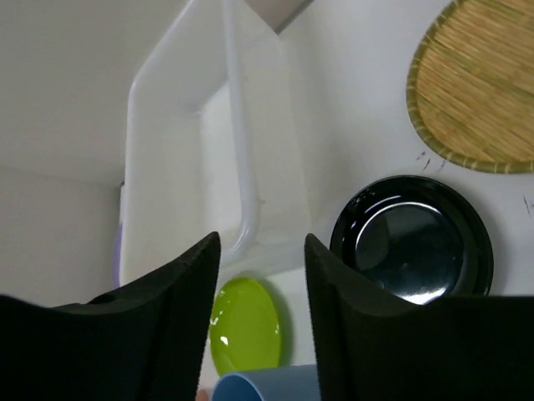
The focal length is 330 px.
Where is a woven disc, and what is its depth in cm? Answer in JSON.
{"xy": [470, 92], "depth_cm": 27.9}
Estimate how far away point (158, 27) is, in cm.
50.2
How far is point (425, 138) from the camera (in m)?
0.288
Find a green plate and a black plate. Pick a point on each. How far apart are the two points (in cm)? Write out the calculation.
Green plate: pixel (245, 338), depth ≈ 43.7 cm
Black plate: pixel (409, 231), depth ≈ 29.9 cm
Offset in the image plane ≈ 22.6 cm
Depth offset = 43.7 - 29.9 = 13.8 cm
Distance = √(offset in the image plane² + depth offset²) = √(22.6² + 13.8²) = 26.5 cm
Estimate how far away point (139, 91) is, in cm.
58.3
